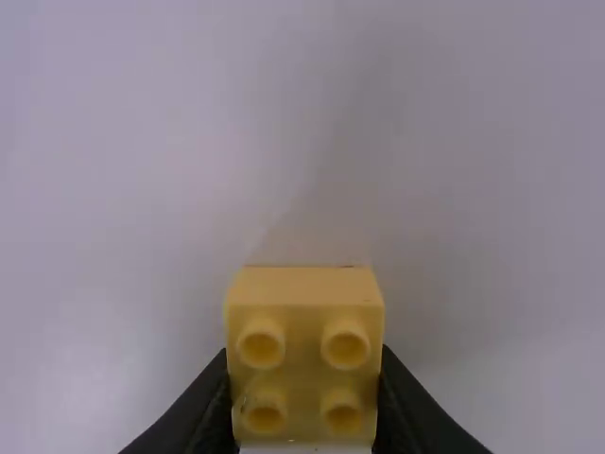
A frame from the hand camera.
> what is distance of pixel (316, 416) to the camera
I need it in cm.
7.9 cm
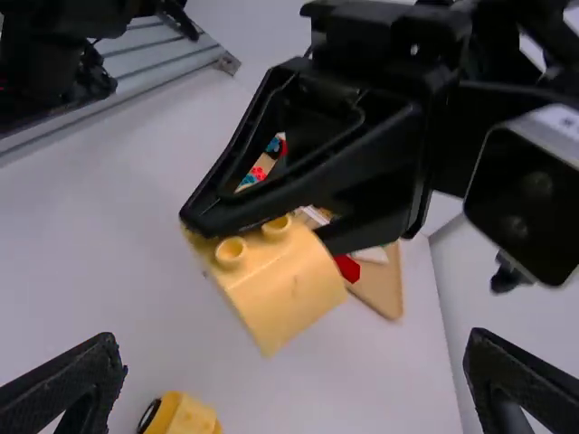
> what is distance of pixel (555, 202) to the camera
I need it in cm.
10.3 cm
